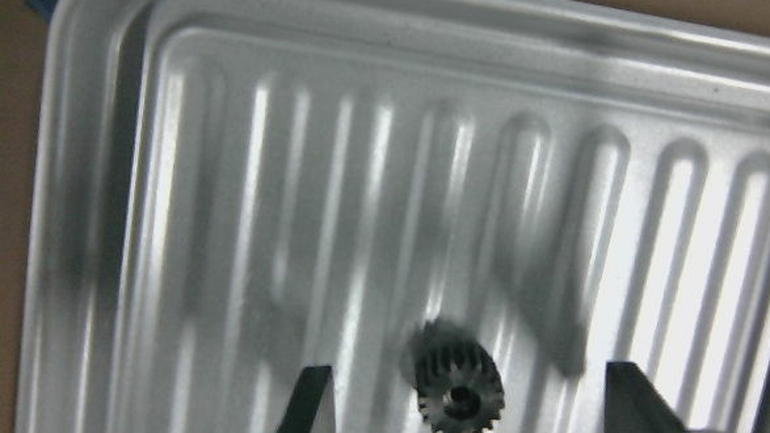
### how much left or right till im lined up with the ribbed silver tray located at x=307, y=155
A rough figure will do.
left by 4 centimetres

